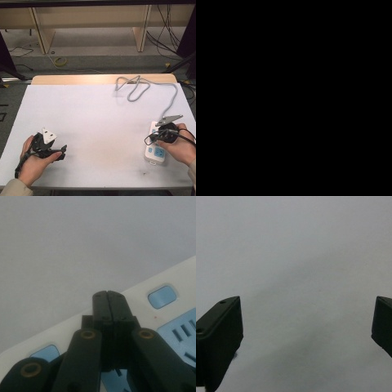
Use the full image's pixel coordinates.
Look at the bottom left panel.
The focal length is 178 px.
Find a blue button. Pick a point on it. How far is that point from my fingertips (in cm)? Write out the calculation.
Where the fingertips would meet: pixel (105, 304), depth ~ 11.2 cm
Blue button: pixel (162, 295), depth ~ 11.7 cm
Ahead = object depth - fingertip depth = 11.7 - 11.2 = 0.5 cm
Right of the fingertips ~ 3.8 cm
Down from the fingertips ~ -0.5 cm
Total distance = sqrt(ahead**2 + right**2 + down**2) = sqrt(0.5**2 + 3.8**2 + (-0.5)**2) = 3.9 cm
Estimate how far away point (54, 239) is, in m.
0.17
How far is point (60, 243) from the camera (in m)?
0.17
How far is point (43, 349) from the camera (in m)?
0.11
